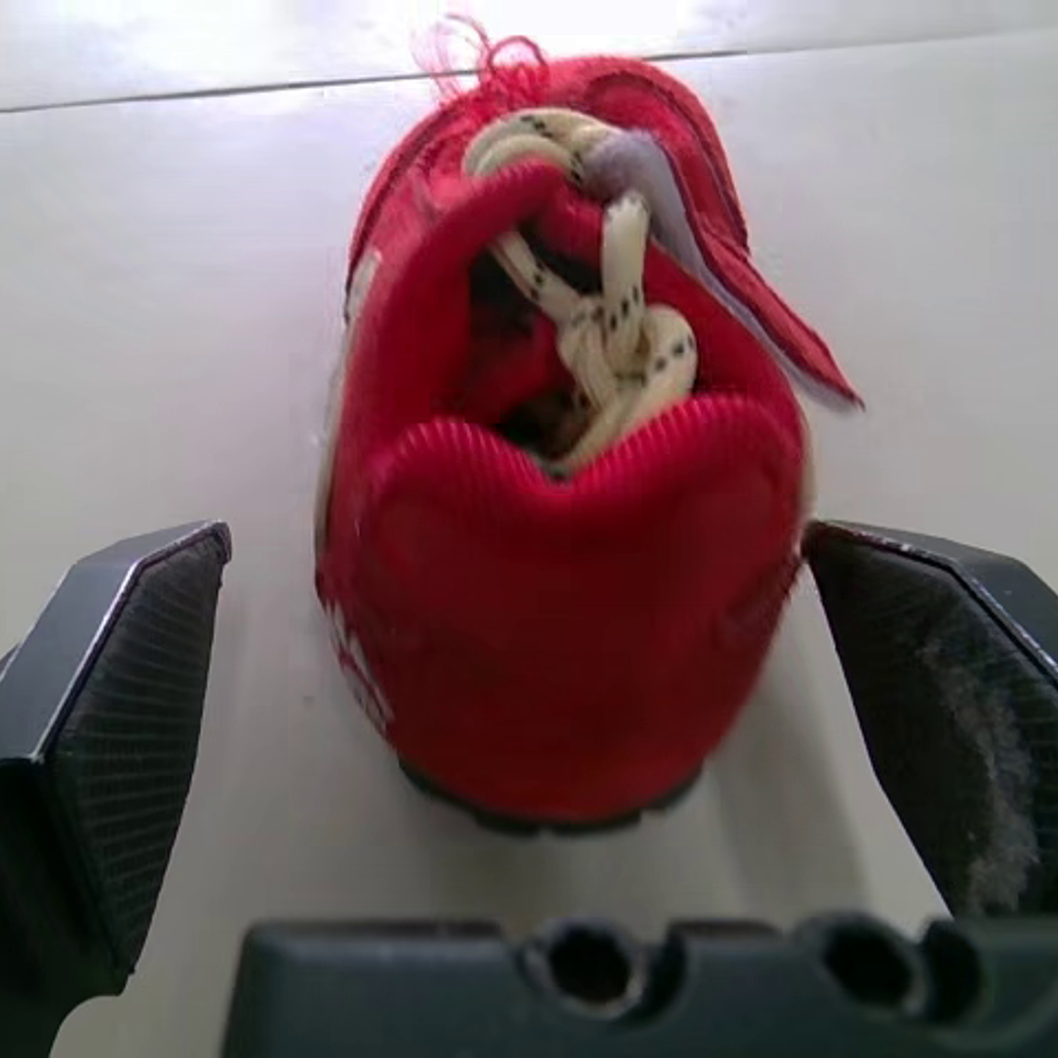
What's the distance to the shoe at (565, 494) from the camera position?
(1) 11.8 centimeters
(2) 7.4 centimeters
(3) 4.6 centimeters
(2)
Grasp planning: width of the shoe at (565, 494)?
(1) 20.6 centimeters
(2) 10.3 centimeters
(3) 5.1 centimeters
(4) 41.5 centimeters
(3)
